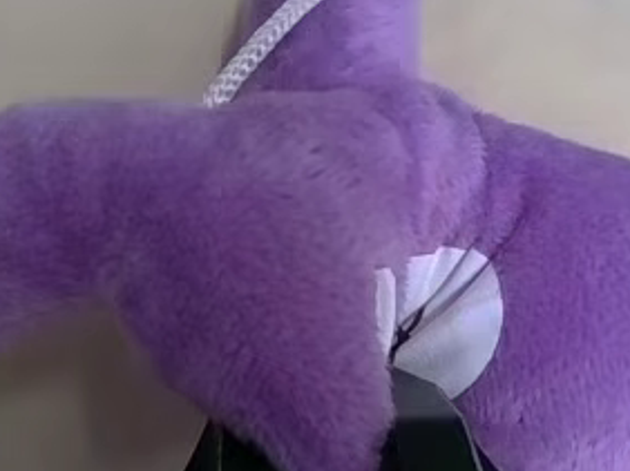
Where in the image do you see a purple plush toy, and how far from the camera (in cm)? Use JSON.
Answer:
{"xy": [316, 251], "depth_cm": 7.3}

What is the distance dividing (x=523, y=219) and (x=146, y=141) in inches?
1.71

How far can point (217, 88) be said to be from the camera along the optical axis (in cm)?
11.4

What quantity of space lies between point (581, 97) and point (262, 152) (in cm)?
8.5

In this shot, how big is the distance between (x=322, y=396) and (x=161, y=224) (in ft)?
0.07

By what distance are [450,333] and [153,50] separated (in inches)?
2.93

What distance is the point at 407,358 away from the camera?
0.09 meters

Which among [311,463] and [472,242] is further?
[472,242]

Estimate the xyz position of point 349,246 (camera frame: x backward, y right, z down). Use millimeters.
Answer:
(-75, 3, 1)

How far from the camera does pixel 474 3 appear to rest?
0.15m

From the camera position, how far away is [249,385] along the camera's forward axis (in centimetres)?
6.9

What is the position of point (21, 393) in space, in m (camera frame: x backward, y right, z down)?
(-0.113, -0.039, 0.021)

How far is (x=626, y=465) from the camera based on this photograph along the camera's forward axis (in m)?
0.10

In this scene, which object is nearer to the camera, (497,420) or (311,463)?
(311,463)

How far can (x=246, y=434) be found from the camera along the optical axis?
0.07m

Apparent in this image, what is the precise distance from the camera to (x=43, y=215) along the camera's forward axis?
7.8 centimetres

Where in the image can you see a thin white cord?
[293,5]

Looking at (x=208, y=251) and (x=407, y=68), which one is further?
(x=407, y=68)

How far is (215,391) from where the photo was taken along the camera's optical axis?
0.231 ft
